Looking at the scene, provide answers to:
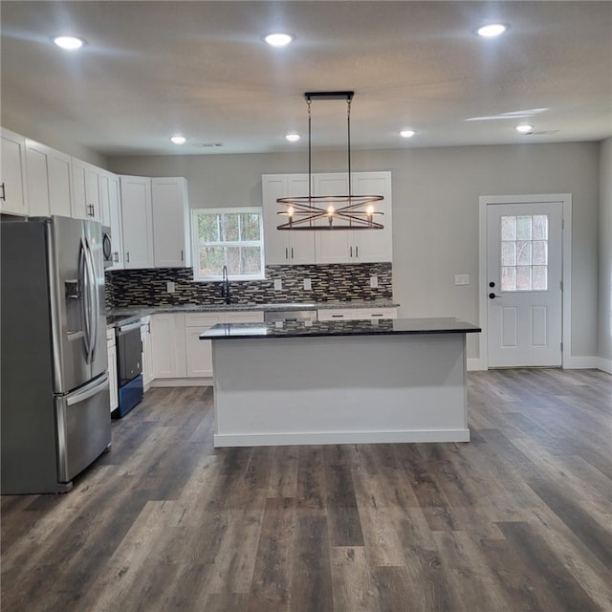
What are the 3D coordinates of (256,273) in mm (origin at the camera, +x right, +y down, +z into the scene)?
(-600, -390, 6516)

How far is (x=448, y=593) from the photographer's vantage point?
219 centimetres

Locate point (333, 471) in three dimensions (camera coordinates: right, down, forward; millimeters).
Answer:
(177, 1078, 3477)

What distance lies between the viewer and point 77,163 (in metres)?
4.81

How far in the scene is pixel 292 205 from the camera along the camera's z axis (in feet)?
12.6

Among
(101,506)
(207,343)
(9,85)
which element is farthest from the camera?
(207,343)

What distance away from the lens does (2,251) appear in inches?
124

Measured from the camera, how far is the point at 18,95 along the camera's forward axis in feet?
12.8

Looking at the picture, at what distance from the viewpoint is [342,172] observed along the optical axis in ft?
20.4

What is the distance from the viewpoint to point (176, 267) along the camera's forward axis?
617 cm

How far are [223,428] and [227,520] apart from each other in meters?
1.21

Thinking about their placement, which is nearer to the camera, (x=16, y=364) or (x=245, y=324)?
(x=16, y=364)

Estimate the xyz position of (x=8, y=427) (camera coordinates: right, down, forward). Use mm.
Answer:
(-1798, 736, 3230)

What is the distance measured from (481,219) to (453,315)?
1184 millimetres

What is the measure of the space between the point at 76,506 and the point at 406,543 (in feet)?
6.16

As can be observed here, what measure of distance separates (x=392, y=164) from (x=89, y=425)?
4.44 meters

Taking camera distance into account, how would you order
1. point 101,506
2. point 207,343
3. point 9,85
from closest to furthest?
point 101,506 < point 9,85 < point 207,343

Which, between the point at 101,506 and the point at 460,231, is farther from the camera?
the point at 460,231

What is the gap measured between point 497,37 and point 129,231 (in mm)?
4276

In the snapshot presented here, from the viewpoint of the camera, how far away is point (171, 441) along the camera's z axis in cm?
418

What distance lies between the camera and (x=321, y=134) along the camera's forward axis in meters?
5.41

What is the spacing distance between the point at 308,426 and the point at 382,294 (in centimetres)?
276

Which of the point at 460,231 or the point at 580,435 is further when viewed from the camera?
the point at 460,231
